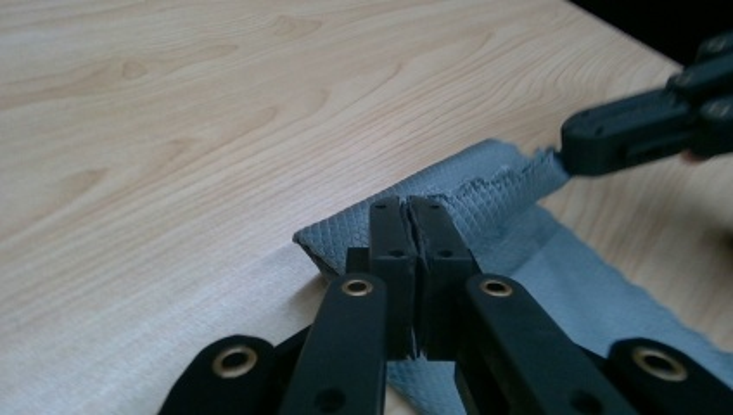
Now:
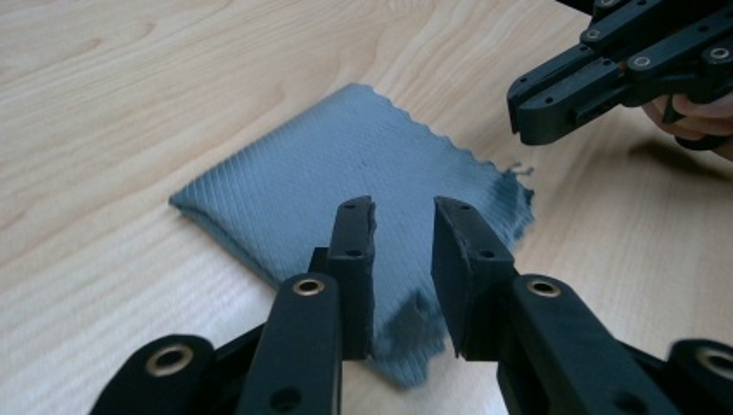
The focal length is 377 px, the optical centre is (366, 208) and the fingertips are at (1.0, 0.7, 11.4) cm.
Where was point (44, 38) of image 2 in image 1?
[223, 103]
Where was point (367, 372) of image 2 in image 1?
out of view
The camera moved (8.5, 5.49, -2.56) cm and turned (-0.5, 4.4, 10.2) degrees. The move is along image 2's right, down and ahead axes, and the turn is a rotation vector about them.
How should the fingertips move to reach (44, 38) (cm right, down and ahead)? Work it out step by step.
Match in image 1: (223, 103)
Lens distortion: small
Corrected for the turn = (223, 103) rotated by (0.5, -4.4, -10.2) degrees = (171, 126)
Shift in x = 171 - 44 = 127 px
Pixels from centre = 171 - 366 = -195 px
Depth = (focal length * move right - pixels from centre * move ahead) / shift = (377 * 8.5 - (-195) * (-2.56)) / 127 = (3204.5 - 499.2) / 127 = 2705.3 / 127 = 21.3 cm
Right of the camera: about -18.4 cm
Down from the camera: about -9.7 cm
From the fingertips = (right, down, depth) - fingertips = (-18.4, -9.7, 21.3) - (1.0, 0.7, 11.4) = (-19.4, -10.4, 9.9) cm
If I closed now, would that point be between the fingertips? no
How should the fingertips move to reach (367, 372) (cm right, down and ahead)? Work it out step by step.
Match in image 1: out of view, so can't triangulate
Depth: about 12.8 cm
Right of the camera = (x - centre x) * depth / focal length = (367 - 366) * 12.8 / 377 = 0.0 cm
Down from the camera = (y - centre y) * depth / focal length = (372 - 208) * 12.8 / 377 = 5.6 cm
From the fingertips = (right, down, depth) - fingertips = (0.0, 5.6, 12.8) - (1.0, 0.7, 11.4) = (-1.0, 4.9, 1.4) cm
If I closed now, would that point be between the fingertips? no
